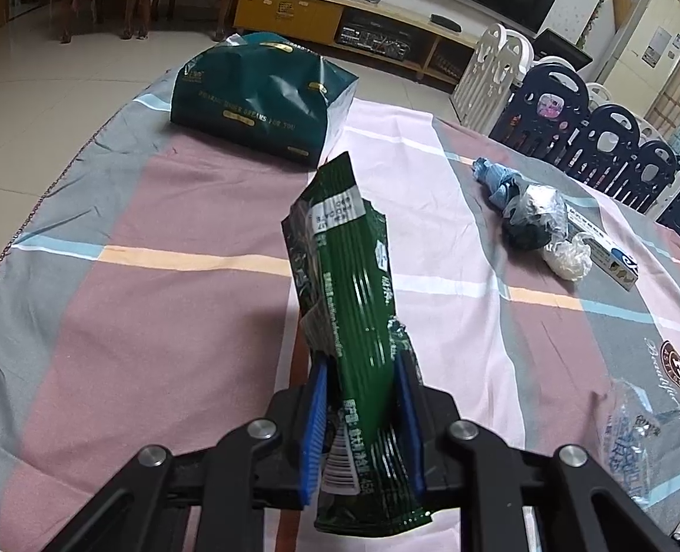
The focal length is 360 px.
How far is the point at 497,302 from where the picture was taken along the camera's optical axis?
10.30 inches

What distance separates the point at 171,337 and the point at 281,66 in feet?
0.753

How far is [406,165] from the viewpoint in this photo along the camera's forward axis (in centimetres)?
35.2

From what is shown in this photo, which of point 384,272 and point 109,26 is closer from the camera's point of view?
point 384,272

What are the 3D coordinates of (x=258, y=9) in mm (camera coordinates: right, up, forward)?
(-492, 1519, 1620)

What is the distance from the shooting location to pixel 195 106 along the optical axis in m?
0.280

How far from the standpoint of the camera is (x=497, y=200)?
0.343m

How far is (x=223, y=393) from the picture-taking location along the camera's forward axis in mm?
169

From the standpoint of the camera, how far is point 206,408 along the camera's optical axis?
16.1 cm

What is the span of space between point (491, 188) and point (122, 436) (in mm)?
377

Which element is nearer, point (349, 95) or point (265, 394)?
point (265, 394)

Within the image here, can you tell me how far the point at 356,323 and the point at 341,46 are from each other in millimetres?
2199

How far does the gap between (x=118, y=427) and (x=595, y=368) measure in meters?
0.344

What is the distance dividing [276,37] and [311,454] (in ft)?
1.087

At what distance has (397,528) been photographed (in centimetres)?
9.0

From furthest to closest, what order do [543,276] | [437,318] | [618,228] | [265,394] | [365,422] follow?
1. [618,228]
2. [543,276]
3. [437,318]
4. [265,394]
5. [365,422]

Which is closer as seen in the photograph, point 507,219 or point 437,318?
point 437,318

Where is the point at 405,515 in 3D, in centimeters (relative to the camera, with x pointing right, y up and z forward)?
(1.9, -7.3, 9.1)

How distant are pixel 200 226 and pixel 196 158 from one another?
0.081 m

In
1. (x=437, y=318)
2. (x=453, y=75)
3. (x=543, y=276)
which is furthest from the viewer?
(x=453, y=75)

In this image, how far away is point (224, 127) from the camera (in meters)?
0.288

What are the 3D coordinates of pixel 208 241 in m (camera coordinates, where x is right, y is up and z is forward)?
(-0.087, 0.022, 0.226)

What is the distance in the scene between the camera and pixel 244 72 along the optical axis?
0.264 meters
